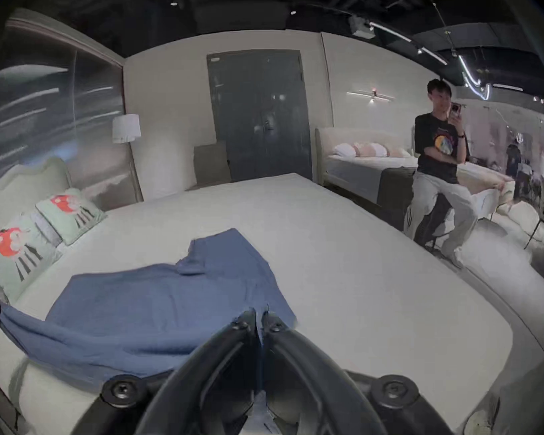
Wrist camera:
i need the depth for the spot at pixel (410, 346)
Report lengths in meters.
Approximately 0.185 meters.
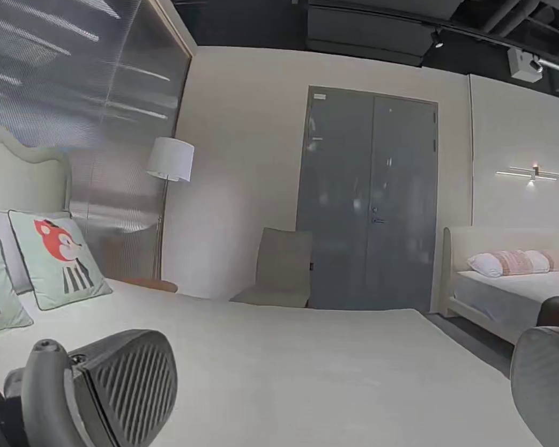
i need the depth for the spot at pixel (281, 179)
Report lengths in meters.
Approximately 3.000 meters.
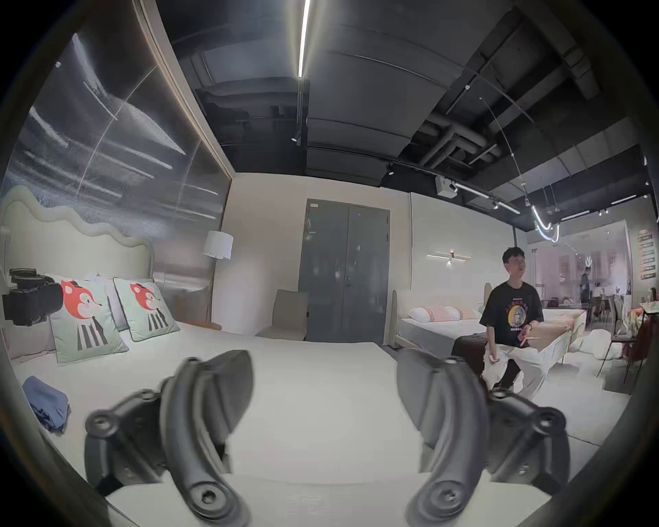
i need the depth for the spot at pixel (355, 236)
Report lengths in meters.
Approximately 3.133 meters.
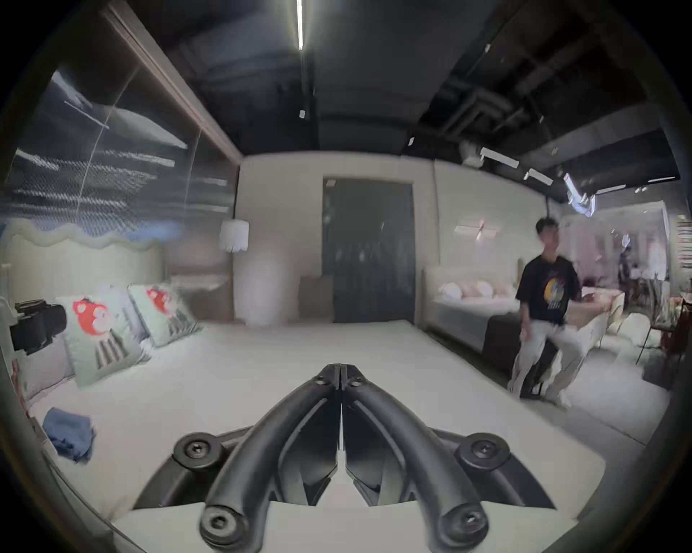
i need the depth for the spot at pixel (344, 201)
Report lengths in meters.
Approximately 2.942 meters.
